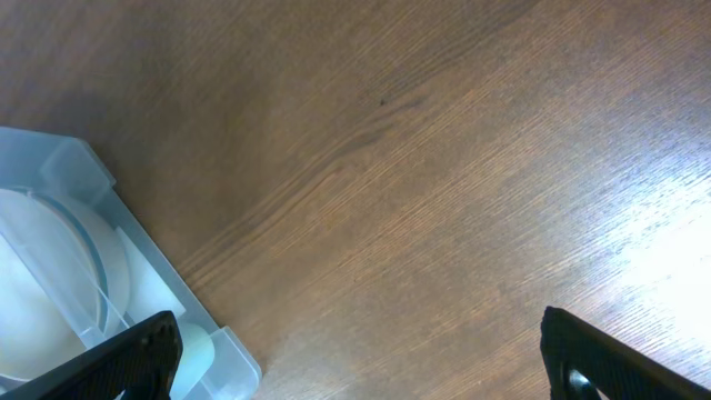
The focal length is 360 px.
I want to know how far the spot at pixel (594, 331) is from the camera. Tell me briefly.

The spot at pixel (594, 331) sits about 77 millimetres away.

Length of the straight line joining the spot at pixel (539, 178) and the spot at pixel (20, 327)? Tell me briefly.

Around 578 millimetres, point to point.

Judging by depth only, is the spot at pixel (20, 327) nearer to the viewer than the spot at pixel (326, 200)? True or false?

false

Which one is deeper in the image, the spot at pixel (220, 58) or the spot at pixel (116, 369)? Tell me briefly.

My answer is the spot at pixel (220, 58).

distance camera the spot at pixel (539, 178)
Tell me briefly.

It's 303 millimetres away.

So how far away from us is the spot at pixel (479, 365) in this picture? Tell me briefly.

Roughly 335 millimetres from the viewpoint.

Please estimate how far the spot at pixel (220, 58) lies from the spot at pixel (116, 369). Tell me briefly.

345 millimetres or so.

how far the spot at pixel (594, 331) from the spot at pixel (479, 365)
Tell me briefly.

Looks like 295 millimetres.

